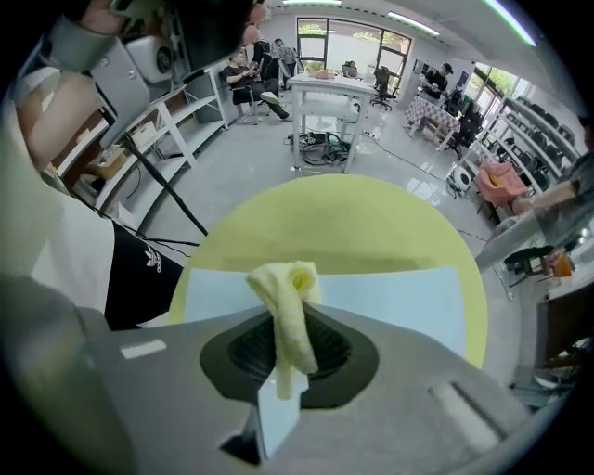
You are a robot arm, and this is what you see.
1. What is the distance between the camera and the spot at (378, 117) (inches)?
88 inches
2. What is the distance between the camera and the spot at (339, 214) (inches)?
9 inches
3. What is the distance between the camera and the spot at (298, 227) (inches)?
8 inches
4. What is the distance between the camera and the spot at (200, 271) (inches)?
5 inches
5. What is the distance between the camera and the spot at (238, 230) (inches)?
8 inches
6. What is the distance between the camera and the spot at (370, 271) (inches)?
7 inches
